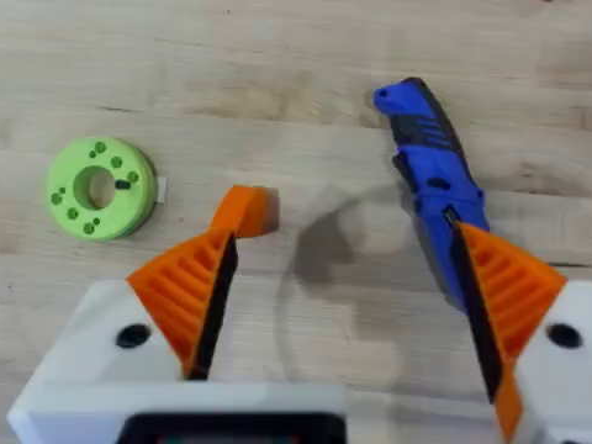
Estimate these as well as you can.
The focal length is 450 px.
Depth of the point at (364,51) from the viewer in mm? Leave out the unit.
386
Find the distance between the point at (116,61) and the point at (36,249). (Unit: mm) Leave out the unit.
183
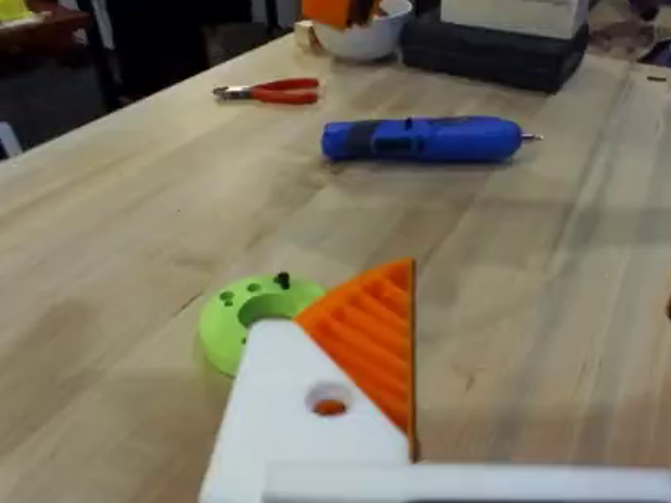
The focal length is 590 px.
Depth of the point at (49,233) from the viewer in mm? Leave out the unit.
529
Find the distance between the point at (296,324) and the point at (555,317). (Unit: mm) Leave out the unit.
308
